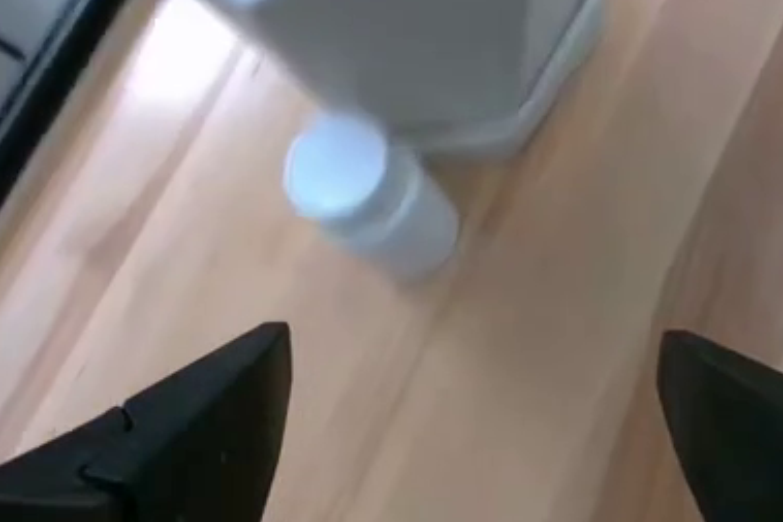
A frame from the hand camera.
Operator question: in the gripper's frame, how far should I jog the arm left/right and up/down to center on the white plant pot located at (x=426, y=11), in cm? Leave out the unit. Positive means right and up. (-1.0, 5.4)
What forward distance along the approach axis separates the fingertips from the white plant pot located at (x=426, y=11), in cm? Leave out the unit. 9.1
